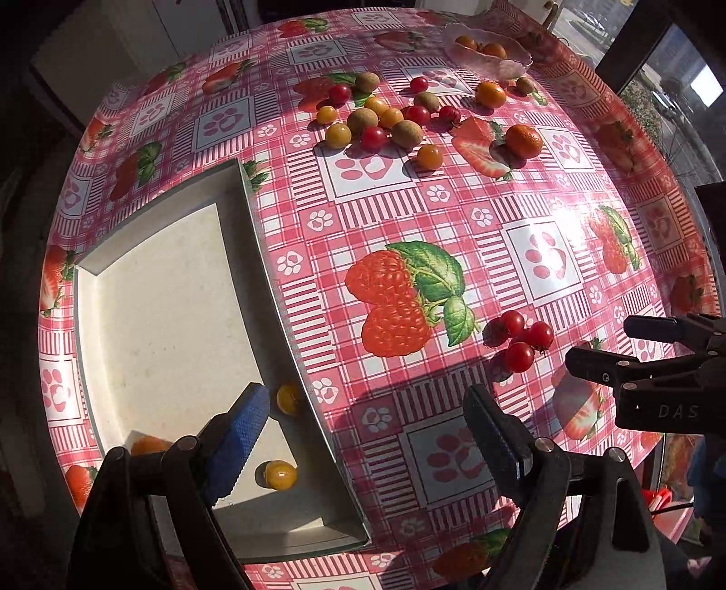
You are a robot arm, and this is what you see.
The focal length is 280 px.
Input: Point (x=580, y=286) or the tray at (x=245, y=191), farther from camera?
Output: point (x=580, y=286)
